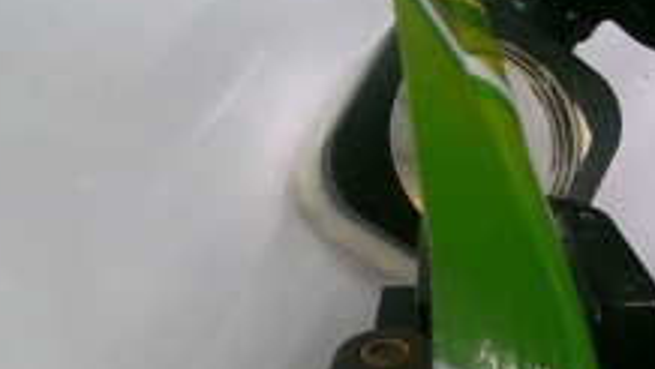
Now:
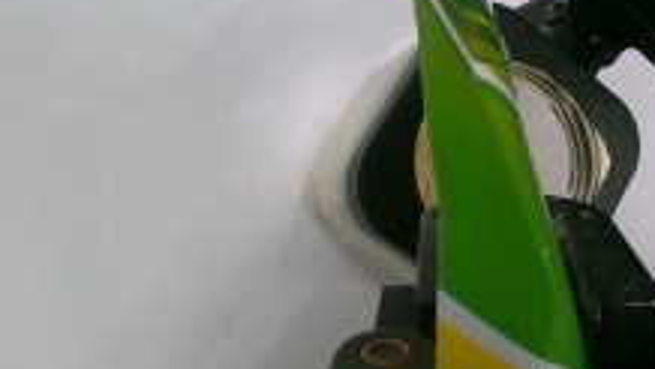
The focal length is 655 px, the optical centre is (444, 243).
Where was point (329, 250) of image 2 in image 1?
[312, 246]
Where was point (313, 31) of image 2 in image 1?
[291, 25]
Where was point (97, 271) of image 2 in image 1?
[74, 271]
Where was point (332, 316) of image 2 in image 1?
[317, 314]
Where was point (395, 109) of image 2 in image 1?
[367, 85]
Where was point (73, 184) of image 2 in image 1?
[49, 182]
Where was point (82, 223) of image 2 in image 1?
[58, 222]
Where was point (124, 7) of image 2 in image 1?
[99, 4]
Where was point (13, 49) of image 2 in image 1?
out of view
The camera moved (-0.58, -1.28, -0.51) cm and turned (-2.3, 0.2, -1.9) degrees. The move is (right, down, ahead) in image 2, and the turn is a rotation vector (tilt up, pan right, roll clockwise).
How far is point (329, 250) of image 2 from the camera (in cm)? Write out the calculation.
In image 1: (312, 246)
Lens distortion: small
Without the rotation = (312, 246) rotated by (2.3, -0.2, 1.9) degrees = (310, 215)
Parallax in y = 215 - 250 = -35 px
Pixels from centre = 215 - 243 = -28 px
Depth = (focal length · move down - pixels from centre · move ahead) / parallax = (655 · (-1.28) - (-28) · (-0.51)) / (-35) = (-838.4 - 14.28) / (-35) = -852.68 / (-35) = 24.4 cm
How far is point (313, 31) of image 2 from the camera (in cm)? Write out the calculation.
In image 1: (291, 25)
Lens distortion: small
Without the rotation = (291, 25) rotated by (2.3, -0.2, 1.9) degrees = (294, -10)
Parallax in y = -10 - 31 = -41 px
Pixels from centre = -10 - 243 = -253 px
Depth = (focal length · move down - pixels from centre · move ahead) / parallax = (655 · (-1.28) - (-253) · (-0.51)) / (-41) = (-838.4 - 129.03) / (-41) = -967.43 / (-41) = 23.6 cm
